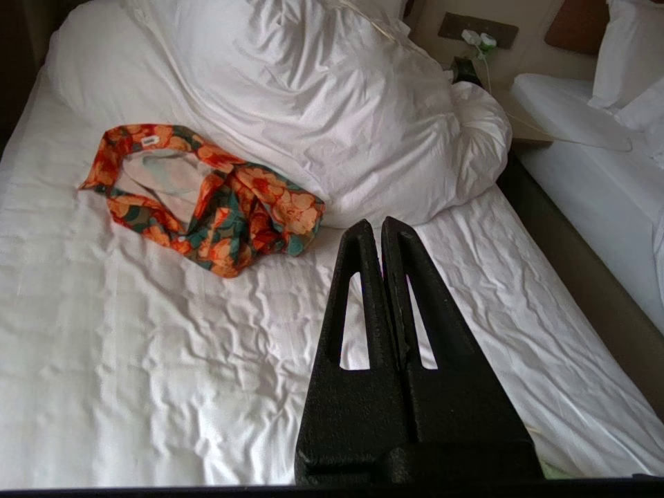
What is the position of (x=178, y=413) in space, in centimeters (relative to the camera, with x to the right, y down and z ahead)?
(-21.6, 23.1, 62.5)

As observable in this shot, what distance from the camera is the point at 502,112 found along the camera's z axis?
1255mm

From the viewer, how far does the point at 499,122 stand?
1201 millimetres

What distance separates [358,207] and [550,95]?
1.342 meters

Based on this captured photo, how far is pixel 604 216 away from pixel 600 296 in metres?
0.304

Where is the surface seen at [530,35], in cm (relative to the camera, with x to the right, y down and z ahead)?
(82.7, -88.8, 184.5)

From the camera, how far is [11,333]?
25.37 inches

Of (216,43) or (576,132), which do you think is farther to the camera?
(576,132)

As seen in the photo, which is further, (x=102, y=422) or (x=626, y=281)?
(x=626, y=281)

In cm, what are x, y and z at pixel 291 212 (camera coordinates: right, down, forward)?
(-7.6, -6.8, 83.6)

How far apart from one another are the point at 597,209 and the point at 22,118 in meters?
1.720

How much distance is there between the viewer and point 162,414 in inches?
24.37

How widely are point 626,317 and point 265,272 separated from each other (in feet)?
4.404

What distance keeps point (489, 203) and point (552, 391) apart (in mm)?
523

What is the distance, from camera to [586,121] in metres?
1.692

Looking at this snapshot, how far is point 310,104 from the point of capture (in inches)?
33.46

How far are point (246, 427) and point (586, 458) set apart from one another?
1.789ft

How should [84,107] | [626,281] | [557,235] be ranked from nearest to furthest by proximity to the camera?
1. [84,107]
2. [626,281]
3. [557,235]

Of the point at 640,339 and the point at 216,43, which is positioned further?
the point at 640,339

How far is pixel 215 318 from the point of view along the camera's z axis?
0.748 m

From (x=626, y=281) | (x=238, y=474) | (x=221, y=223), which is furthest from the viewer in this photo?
(x=626, y=281)

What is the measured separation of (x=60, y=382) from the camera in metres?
0.614

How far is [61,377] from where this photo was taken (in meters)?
0.619
